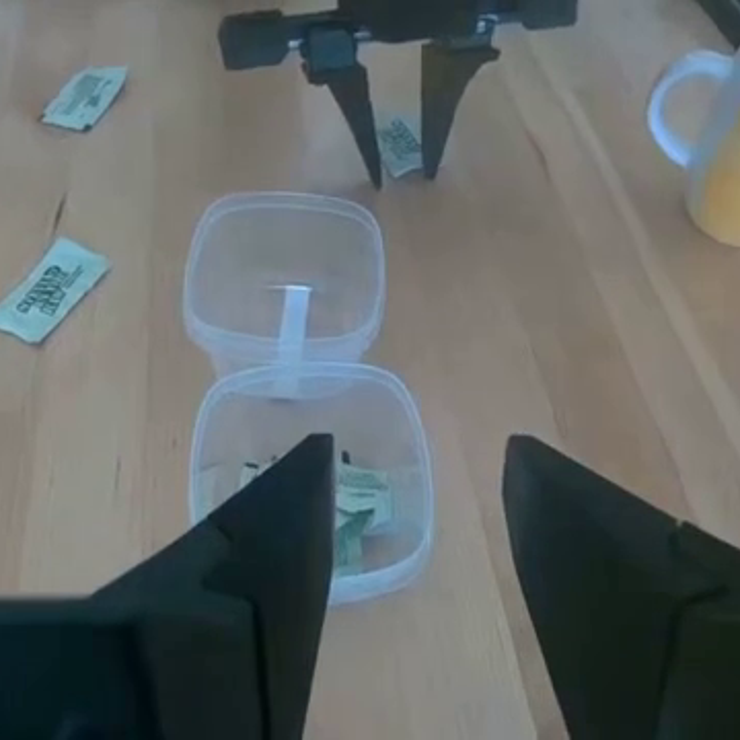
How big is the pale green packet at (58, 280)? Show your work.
Real size ≈ 6.0 cm
Opposite edges: (11, 331), (87, 251)
Size in pixels = √((87 - 11)² + (331 - 251)²) = 110 px
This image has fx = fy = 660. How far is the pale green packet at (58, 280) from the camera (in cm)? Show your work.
Depth = focal length · real size / size in pixels = 660 · 6.0 / 110 = 36.0 cm
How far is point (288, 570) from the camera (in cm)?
6.8
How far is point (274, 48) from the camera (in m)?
0.34
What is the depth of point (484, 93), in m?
0.47
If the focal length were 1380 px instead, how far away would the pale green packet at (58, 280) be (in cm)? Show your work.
Depth = focal length · real size / size in pixels = 1380 · 6.0 / 110 = 75.3 cm
